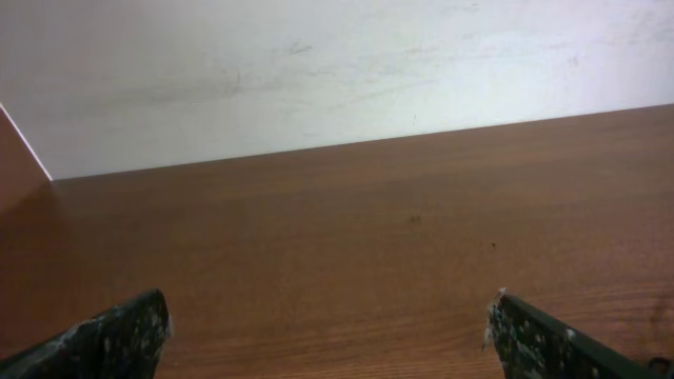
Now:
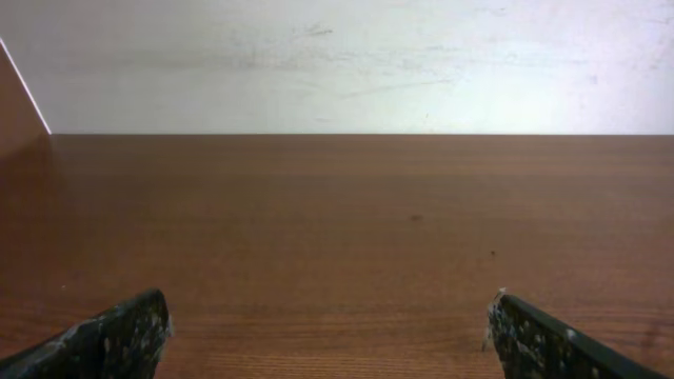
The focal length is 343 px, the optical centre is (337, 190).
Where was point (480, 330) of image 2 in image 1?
[484, 327]
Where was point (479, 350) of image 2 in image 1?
[488, 344]
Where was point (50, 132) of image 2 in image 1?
[51, 178]
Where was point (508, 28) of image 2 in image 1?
[482, 23]
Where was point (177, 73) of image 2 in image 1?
[166, 106]
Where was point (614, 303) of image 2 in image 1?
[619, 281]
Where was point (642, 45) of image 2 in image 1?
[617, 22]
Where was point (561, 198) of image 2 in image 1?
[557, 182]
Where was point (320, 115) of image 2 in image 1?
[310, 129]
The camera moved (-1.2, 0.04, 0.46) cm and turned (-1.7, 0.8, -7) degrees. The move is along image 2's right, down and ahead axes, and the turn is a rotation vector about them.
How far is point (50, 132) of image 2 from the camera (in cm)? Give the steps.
In image 1: (51, 178)
Lens distortion: small
Without the rotation = (51, 178) rotated by (1.7, -0.8, 7) degrees = (46, 132)
Shift in x = 46 − 50 = -4 px, too small to triangulate
Depth ≈ 63.0 cm
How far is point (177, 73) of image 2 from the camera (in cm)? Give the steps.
In image 1: (166, 106)
Lens distortion: small
Without the rotation = (166, 106) rotated by (1.7, -0.8, 7) degrees = (171, 74)
Shift in x = 171 − 177 = -6 px, too small to triangulate
Depth ≈ 57.1 cm
